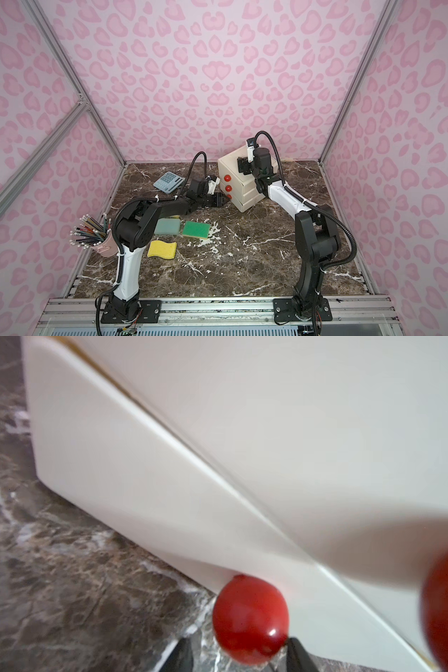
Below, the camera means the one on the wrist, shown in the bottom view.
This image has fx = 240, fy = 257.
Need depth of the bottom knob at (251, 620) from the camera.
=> 8.4 centimeters or so.
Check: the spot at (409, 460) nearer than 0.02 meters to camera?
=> Nope
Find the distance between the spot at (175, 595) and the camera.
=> 11.9 centimeters or so.
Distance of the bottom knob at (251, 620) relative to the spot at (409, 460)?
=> It's about 6.7 centimeters.
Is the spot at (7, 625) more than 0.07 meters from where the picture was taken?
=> Yep
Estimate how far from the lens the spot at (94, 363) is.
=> Maybe 5.3 centimeters.
